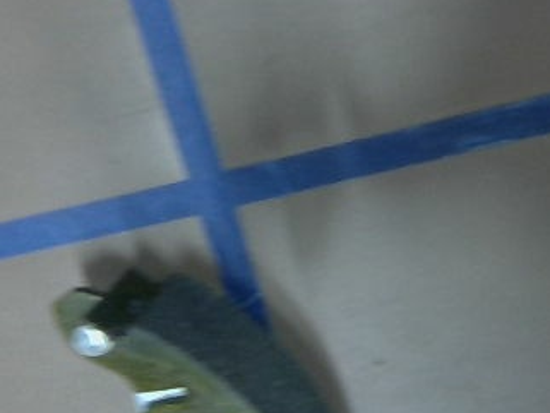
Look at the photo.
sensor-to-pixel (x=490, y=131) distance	0.193 m.
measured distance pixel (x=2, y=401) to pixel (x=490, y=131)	0.158 m.
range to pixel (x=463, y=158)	0.196 m.
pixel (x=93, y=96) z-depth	0.208 m.
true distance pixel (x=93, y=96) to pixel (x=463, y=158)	0.095 m.
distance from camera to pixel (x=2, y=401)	0.243 m.
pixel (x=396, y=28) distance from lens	0.189 m.
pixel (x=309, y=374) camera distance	0.224 m.
